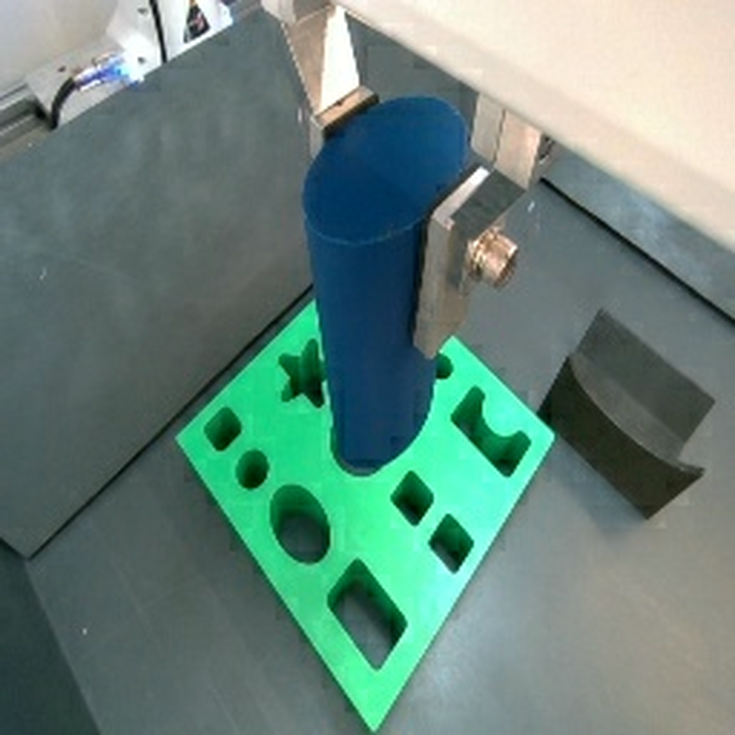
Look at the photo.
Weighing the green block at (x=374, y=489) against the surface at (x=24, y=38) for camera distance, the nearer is the green block at (x=374, y=489).
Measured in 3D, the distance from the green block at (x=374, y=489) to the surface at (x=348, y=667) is 0.100 m.
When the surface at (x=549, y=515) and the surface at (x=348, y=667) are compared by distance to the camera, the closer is the surface at (x=348, y=667).
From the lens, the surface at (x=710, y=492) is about 0.417 m away.
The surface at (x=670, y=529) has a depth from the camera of 0.401 m.
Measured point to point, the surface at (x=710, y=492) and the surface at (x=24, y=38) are 0.963 m apart.
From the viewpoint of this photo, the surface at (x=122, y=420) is 0.404 m away.
